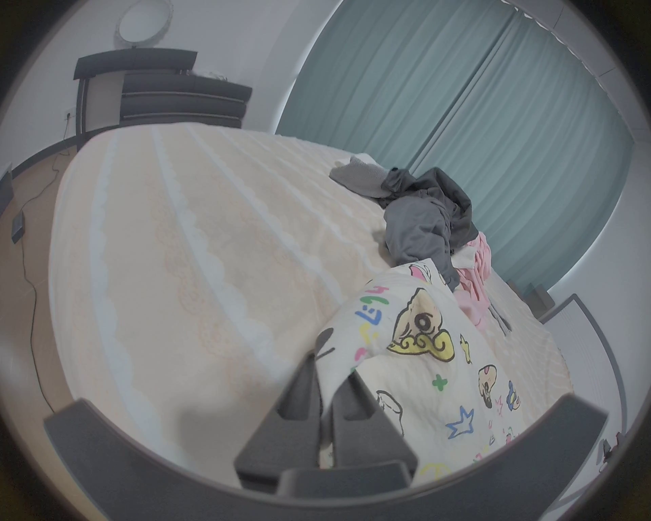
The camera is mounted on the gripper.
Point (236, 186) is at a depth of 191mm.
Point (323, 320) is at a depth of 131mm.
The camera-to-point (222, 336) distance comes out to 86mm.
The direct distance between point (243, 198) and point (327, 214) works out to 114mm.
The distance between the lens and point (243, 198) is 183mm.
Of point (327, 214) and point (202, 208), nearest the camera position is point (202, 208).
